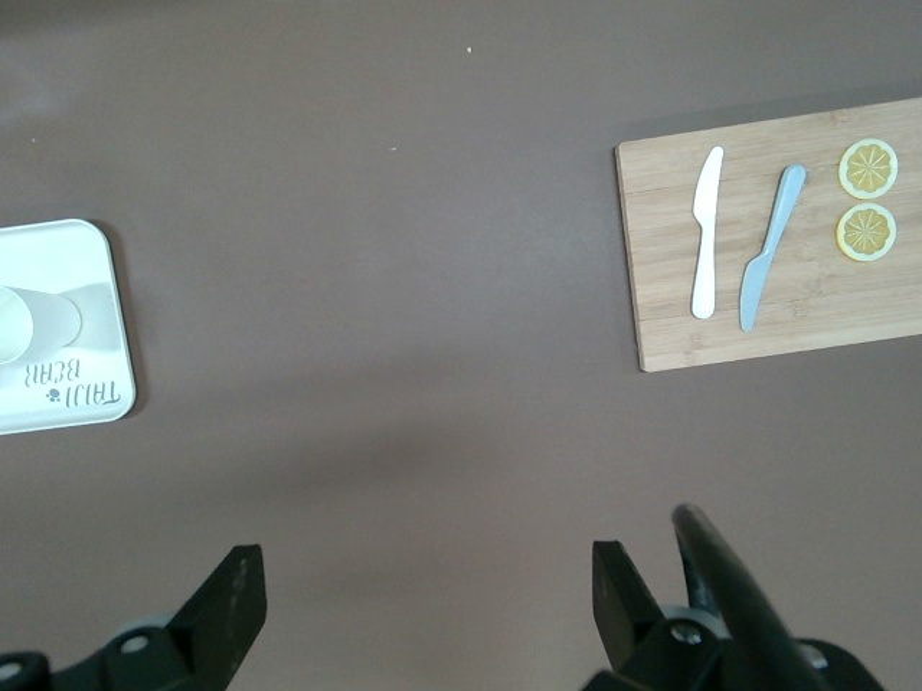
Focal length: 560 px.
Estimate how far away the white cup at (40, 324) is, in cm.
56.0
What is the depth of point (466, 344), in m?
0.598
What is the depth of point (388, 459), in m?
0.612
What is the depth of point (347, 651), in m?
0.635
